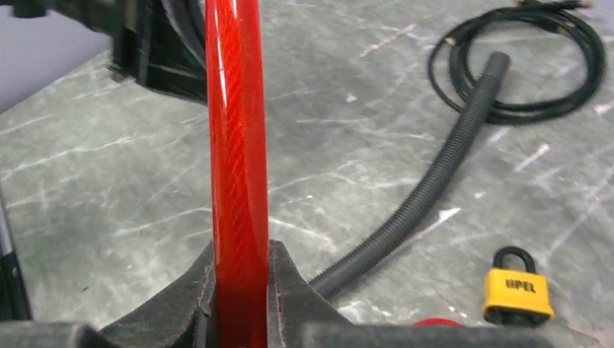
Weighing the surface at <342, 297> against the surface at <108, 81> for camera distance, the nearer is the surface at <342, 297>.
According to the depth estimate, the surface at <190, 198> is 19.4 in from the camera.
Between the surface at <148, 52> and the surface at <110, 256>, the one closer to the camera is the surface at <148, 52>.
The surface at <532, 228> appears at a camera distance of 16.5 in.
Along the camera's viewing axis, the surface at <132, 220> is 19.3 in out.
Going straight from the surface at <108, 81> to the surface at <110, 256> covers 10.9 in.
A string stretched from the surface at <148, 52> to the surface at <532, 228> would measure 14.7 in.
